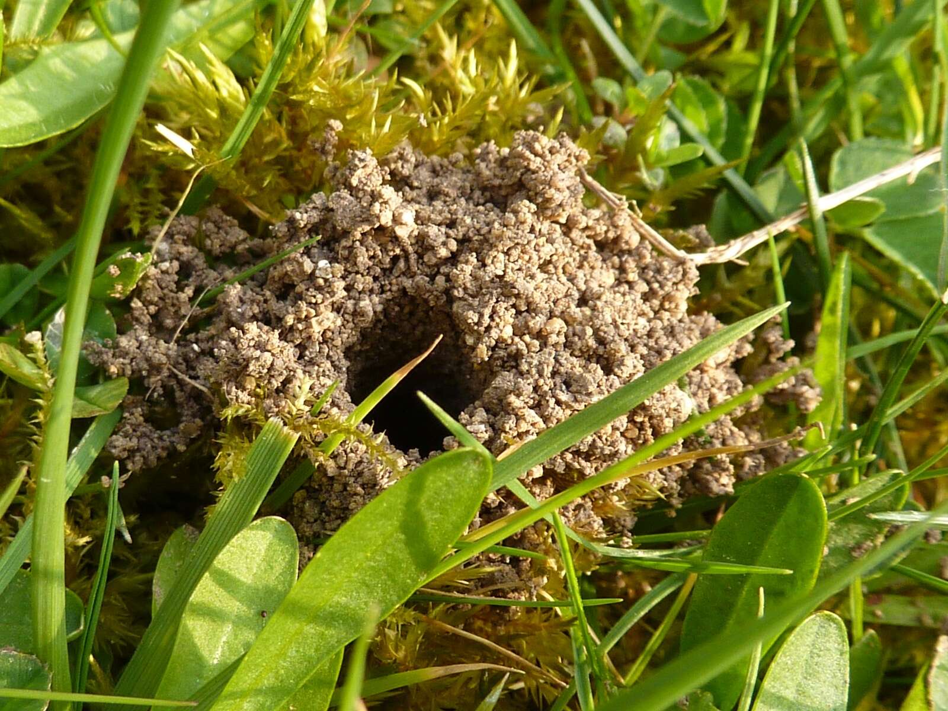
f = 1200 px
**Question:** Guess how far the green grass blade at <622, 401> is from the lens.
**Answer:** About 0.091 meters.

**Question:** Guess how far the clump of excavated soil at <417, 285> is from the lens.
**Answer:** About 0.104 meters.

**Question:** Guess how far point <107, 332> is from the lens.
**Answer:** About 0.105 meters.

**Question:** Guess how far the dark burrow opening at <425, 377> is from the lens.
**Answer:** About 0.112 meters.

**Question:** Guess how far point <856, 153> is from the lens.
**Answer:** About 0.122 meters.

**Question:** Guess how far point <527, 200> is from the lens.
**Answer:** About 0.105 meters.

